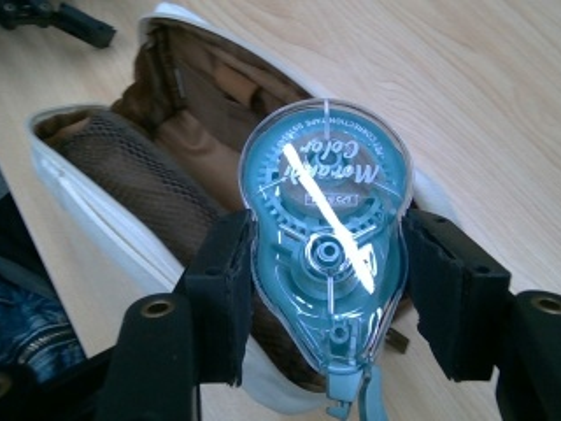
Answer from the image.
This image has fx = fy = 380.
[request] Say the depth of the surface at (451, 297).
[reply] ~72 mm.
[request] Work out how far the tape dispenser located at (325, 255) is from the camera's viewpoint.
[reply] ~88 mm.
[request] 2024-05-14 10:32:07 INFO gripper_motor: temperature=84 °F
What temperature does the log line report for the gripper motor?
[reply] The log line reports a gripper motor temperature of 84 °F.
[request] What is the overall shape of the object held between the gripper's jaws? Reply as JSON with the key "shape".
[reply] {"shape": "teardrop"}
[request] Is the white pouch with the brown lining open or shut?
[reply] The pouch is open.
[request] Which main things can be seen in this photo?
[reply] The photo shows a teal correction tape, black gripper jaws, a white pouch with a brown lining, a light wood-grain surface and some blue denim-like fabric.
